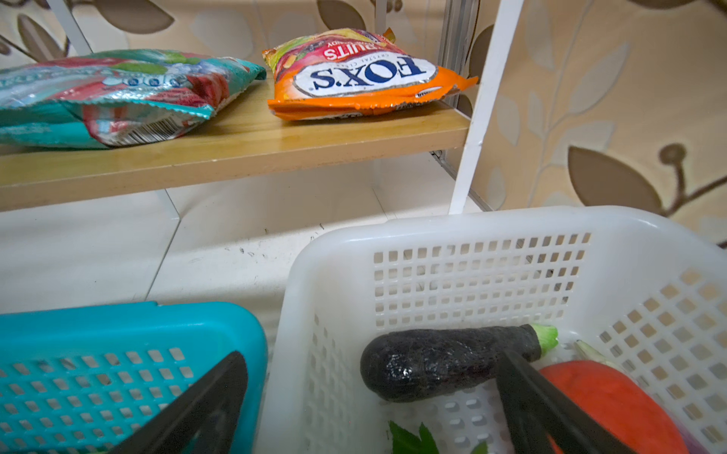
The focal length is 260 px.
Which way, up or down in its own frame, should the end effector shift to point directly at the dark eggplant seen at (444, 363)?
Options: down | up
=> down
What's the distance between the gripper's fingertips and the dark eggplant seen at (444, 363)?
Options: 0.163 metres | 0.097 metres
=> 0.097 metres
